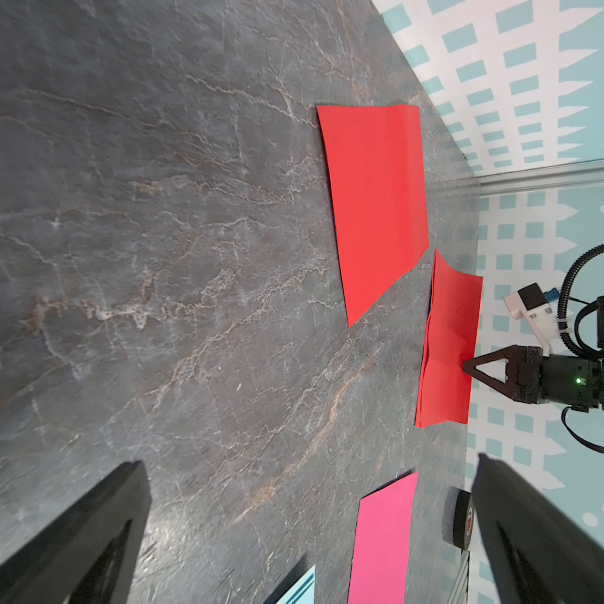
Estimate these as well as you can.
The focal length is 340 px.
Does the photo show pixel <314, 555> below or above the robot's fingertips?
below
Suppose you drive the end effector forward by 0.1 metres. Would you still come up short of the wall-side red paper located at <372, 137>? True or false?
true
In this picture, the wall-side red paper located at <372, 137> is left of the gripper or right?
right
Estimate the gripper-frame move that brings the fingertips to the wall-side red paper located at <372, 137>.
0.056 metres to the right, 0.070 metres up, 0.241 metres forward
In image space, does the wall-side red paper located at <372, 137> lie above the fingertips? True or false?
true
